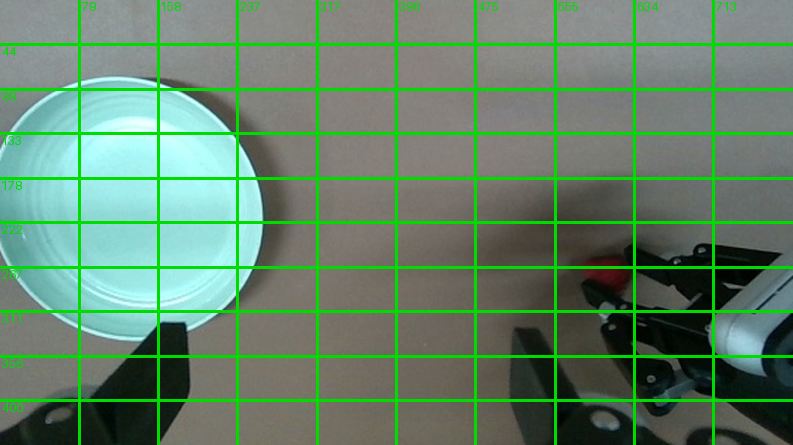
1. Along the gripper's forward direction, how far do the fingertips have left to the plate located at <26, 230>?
About 9.7 inches
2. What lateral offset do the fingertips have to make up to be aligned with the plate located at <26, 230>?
Left by 10.3 inches
